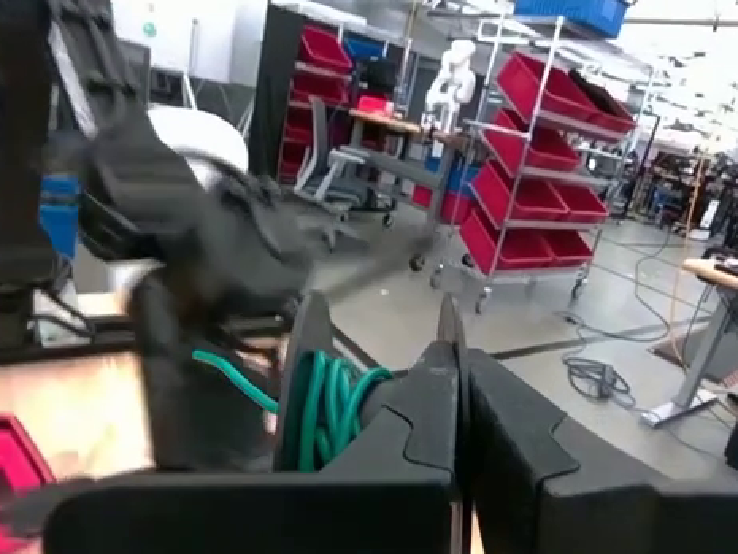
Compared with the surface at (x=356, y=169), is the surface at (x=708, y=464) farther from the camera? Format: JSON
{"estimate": false}
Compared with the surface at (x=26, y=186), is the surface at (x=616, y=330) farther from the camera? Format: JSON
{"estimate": true}
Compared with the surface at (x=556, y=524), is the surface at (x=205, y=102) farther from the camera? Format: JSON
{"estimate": true}
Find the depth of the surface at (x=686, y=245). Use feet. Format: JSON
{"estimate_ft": 16.8}
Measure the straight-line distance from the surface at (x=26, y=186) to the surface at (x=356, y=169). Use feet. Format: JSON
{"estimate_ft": 11.7}
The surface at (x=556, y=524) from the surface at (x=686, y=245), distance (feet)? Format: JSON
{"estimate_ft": 19.9}
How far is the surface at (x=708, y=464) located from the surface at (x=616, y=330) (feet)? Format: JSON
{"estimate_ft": 4.6}
